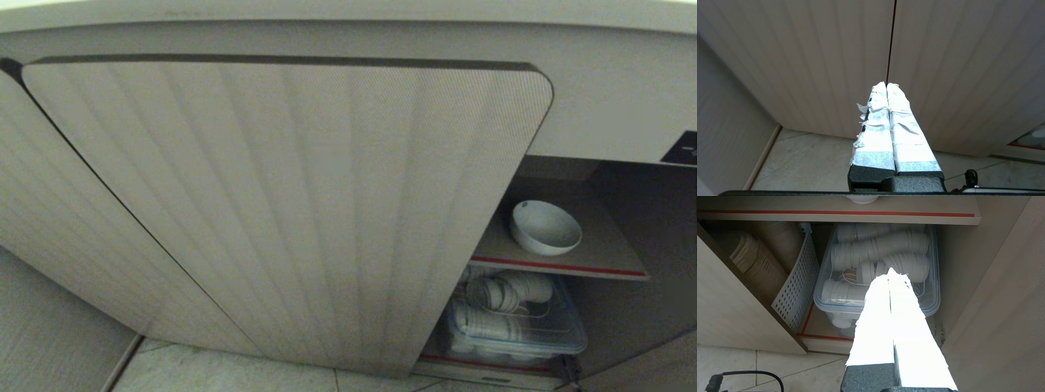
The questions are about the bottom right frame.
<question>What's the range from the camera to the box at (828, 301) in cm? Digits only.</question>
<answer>50.9</answer>
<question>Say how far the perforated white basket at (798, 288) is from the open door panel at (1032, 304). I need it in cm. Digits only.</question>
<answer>59.8</answer>
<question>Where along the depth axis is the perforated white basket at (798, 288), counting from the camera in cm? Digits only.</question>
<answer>66.7</answer>
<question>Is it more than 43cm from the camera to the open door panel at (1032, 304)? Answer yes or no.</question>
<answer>no</answer>
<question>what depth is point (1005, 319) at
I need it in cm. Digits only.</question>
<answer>26.8</answer>
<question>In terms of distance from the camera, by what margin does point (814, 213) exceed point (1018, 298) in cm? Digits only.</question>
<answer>14.3</answer>
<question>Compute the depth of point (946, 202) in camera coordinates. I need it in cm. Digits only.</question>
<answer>37.6</answer>
